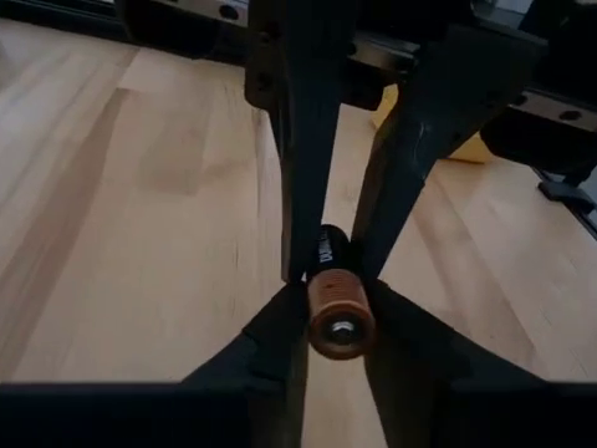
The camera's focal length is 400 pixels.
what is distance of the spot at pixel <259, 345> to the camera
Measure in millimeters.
67
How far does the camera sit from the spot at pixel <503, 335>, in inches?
10.6
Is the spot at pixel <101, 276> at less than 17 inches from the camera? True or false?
true
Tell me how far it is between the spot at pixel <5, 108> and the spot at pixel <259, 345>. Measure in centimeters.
36.3
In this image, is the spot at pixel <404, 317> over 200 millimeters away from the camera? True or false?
false
